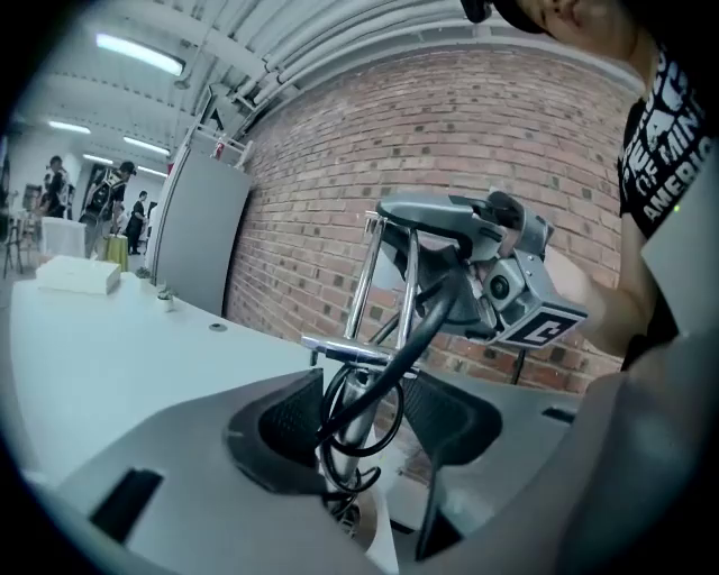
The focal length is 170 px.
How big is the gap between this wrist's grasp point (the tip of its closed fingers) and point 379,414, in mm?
564

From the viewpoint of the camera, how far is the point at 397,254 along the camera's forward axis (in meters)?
0.15

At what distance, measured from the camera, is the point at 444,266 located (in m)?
0.15

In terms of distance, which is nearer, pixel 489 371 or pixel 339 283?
pixel 489 371

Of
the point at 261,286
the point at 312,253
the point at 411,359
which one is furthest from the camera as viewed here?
the point at 261,286

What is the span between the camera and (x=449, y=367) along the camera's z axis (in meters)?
0.41

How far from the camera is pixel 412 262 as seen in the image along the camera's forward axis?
11.5cm

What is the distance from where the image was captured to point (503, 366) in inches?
13.52

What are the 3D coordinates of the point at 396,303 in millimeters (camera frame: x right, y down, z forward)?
(105, 57, 512)

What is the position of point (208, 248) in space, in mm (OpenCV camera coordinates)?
(-1033, -248, 901)

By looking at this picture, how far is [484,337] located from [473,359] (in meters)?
0.36

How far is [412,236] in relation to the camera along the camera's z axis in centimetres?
13.1

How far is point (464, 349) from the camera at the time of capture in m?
0.40

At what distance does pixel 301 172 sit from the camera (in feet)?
2.67

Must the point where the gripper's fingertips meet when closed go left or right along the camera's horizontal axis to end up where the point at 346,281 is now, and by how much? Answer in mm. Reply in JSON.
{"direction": "left", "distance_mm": 62}

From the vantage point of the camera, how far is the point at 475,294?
136 mm

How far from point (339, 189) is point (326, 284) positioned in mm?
407

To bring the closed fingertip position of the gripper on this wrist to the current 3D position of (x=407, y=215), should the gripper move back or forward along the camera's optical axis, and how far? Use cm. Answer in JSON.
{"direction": "forward", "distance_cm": 2.1}

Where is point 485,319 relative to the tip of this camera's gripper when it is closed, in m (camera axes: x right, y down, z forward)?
(0.093, -0.026, 0.009)

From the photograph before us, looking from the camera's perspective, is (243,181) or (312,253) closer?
(312,253)

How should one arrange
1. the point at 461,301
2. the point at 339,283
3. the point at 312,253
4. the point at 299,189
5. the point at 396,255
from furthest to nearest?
the point at 299,189 → the point at 312,253 → the point at 339,283 → the point at 396,255 → the point at 461,301

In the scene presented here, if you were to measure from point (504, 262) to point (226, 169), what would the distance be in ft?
4.75

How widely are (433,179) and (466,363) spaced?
0.56m

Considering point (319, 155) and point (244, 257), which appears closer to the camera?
point (319, 155)

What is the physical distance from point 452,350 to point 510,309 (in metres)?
0.38

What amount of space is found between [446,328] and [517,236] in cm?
10.0

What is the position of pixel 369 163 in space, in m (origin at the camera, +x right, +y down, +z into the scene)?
(0.030, -0.491, 0.596)
